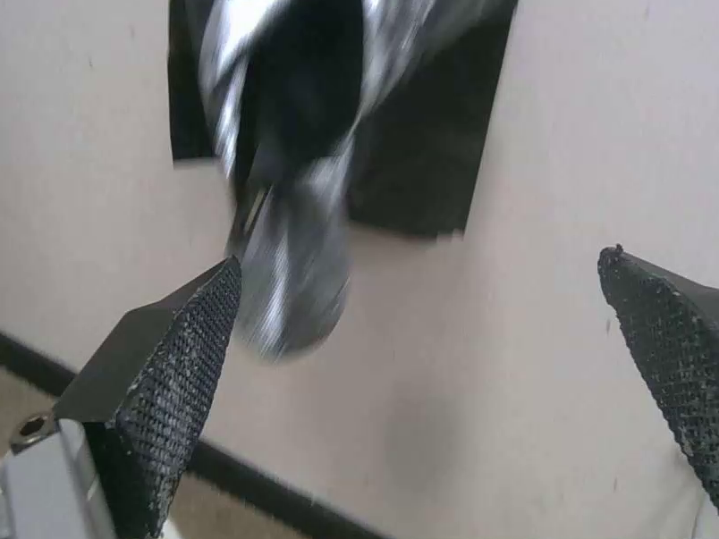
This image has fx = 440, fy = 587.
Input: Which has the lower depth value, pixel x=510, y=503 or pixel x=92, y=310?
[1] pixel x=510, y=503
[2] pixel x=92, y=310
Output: 1
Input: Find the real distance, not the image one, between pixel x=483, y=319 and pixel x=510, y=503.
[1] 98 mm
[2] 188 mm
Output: 2
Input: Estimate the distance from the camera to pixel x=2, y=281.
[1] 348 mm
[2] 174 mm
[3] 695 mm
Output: 3
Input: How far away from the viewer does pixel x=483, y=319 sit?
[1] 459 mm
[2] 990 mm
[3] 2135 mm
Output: 1
